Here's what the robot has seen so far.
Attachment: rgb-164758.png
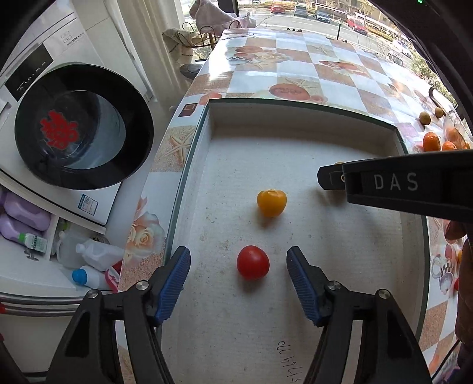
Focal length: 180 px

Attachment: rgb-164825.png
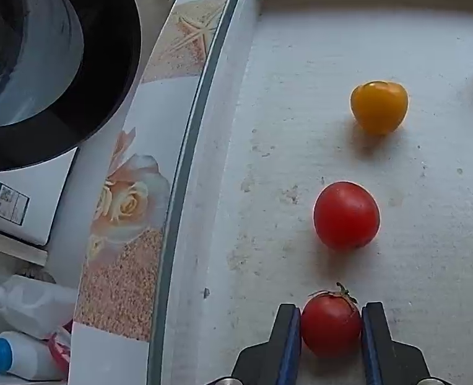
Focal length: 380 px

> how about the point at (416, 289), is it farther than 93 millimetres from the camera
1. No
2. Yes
2
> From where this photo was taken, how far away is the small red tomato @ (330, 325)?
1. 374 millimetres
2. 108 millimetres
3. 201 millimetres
2
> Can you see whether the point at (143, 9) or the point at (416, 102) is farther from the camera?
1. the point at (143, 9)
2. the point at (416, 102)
1
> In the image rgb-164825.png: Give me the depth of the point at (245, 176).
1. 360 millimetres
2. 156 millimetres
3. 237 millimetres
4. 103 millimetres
2
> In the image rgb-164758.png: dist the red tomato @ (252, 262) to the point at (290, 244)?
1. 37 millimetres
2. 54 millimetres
1
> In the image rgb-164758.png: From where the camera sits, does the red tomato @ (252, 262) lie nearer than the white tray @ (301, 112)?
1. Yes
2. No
1
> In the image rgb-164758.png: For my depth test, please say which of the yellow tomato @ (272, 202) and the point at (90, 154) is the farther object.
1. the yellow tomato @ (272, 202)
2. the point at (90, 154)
2
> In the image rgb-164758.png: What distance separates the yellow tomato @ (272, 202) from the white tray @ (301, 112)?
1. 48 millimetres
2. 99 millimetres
2
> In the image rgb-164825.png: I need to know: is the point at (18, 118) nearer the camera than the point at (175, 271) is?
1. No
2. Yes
1
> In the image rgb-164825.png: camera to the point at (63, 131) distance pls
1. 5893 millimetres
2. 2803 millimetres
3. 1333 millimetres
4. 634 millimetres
4
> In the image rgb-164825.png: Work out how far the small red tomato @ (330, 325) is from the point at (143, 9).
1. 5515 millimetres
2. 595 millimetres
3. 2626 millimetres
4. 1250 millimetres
4
